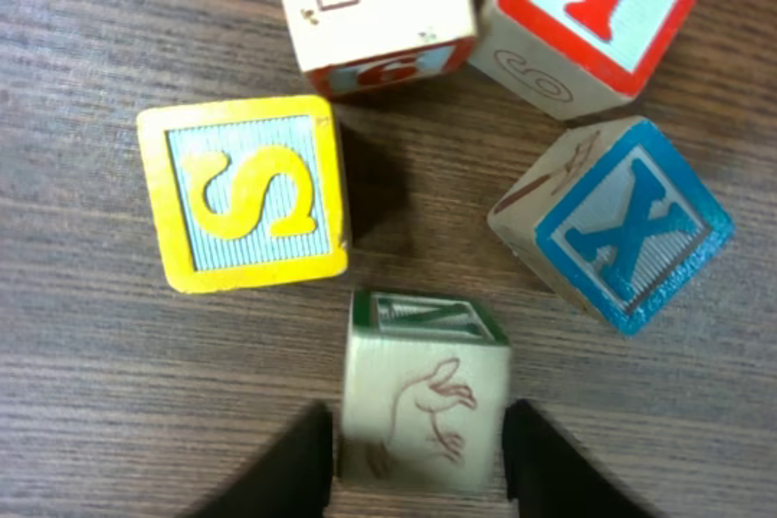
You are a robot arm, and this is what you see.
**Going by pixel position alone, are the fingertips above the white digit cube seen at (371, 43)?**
no

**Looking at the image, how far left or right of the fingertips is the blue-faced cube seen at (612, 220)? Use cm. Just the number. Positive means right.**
3.4

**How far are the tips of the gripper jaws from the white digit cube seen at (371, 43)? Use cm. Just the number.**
7.2

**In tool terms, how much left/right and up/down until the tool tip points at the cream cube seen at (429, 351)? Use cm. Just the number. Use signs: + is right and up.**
(0.1, 2.1)

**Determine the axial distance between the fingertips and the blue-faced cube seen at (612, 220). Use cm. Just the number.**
0.7

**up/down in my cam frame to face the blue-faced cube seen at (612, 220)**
up

